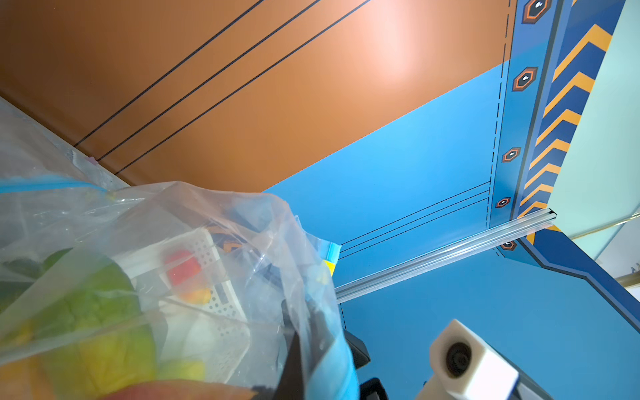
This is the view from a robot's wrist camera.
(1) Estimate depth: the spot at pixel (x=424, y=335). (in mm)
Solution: The spot at pixel (x=424, y=335) sits about 740 millimeters away.
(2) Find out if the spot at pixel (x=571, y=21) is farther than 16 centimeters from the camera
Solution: Yes.
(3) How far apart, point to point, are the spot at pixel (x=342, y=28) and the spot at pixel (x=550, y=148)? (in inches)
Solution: roughly 24.3 inches
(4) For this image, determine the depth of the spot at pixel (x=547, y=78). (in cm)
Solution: Somewhere near 44.5 centimeters.
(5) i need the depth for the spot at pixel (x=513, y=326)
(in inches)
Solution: 25.8 inches.
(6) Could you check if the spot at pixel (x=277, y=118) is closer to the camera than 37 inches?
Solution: Yes.
